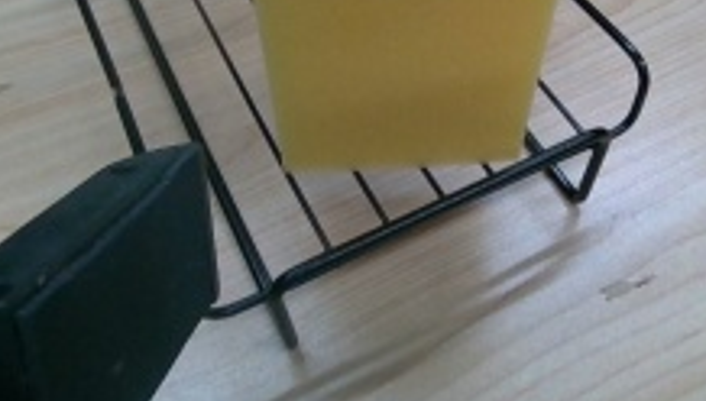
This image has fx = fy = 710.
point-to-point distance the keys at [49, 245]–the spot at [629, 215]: Not in view.
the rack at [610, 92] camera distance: 0.27 m.
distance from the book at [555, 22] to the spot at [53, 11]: Not in this picture.
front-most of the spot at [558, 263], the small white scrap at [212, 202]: No small white scrap in this image.
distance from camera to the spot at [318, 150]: 0.20 m.
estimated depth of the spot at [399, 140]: 0.19 m.
